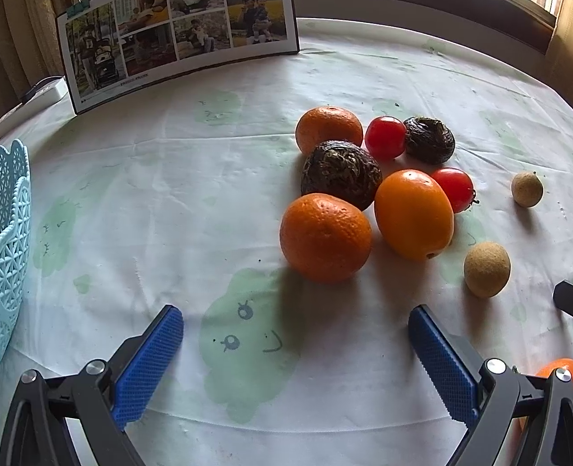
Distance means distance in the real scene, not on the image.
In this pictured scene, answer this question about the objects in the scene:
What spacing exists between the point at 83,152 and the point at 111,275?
149 millimetres

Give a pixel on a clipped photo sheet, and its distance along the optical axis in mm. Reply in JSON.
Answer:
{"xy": [179, 32], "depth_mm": 239}

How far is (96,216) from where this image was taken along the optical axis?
149 millimetres

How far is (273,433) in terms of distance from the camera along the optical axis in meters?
0.086

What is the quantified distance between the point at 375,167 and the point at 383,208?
25mm

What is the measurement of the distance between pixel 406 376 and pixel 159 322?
0.102 meters

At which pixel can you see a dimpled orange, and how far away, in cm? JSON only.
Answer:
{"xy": [325, 236], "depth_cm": 10.0}

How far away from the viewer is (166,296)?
11.9 centimetres

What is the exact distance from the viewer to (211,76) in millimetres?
257

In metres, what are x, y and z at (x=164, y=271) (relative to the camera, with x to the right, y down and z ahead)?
(-0.060, 0.019, 0.127)

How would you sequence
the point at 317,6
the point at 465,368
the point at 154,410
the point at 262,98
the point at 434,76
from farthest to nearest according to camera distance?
the point at 317,6 > the point at 434,76 > the point at 262,98 > the point at 154,410 > the point at 465,368

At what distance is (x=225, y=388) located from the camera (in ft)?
0.316

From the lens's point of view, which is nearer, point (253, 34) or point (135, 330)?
point (135, 330)

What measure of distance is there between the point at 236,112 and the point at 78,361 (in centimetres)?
20.5

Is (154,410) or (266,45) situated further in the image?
(266,45)

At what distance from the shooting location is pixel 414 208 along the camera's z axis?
10.8 cm

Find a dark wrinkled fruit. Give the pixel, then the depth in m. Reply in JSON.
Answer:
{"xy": [340, 174], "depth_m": 0.126}

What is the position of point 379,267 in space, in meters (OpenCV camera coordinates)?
(0.044, 0.016, 0.125)

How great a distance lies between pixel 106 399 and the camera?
2.20 inches

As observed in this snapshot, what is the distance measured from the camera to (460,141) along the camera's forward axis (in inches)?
7.26
